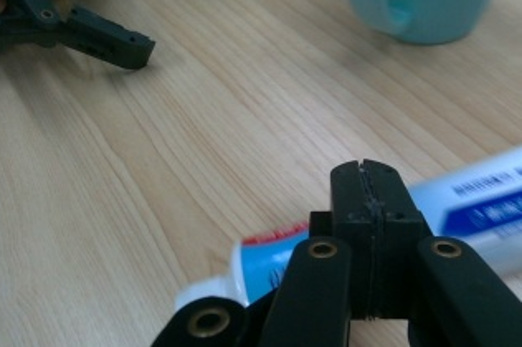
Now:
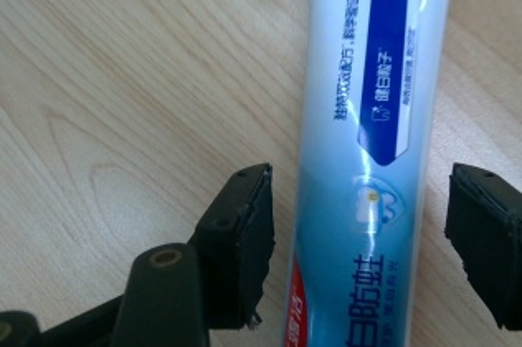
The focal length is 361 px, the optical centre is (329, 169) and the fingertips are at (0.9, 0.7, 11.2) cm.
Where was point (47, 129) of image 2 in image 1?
[207, 272]
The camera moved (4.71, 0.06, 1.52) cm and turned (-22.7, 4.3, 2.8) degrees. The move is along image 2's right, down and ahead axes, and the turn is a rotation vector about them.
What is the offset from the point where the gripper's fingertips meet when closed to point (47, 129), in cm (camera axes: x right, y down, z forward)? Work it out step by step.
In image 1: (207, 272)
Lens distortion: small
With the camera's turn undone = (207, 272) rotated by (22.7, -4.3, -2.8) degrees = (182, 133)
Parallax in x = 182 - 47 = 135 px
Pixels from centre = 182 - 329 = -147 px
Depth = (focal length · move right - pixels from centre · move ahead) / parallax = (361 · 4.71 - (-147) · 1.52) / 135 = (1700.31 - (-223.44)) / 135 = 1923.75 / 135 = 14.2 cm
Right of the camera ≈ -11.3 cm
Down from the camera ≈ -1.6 cm
From the fingertips = (right, down, depth) - fingertips = (-11.3, -1.6, 14.2) - (0.9, 0.7, 11.2) = (-12.2, -2.3, 3.0) cm
Would closing now pinch that exact spot? no
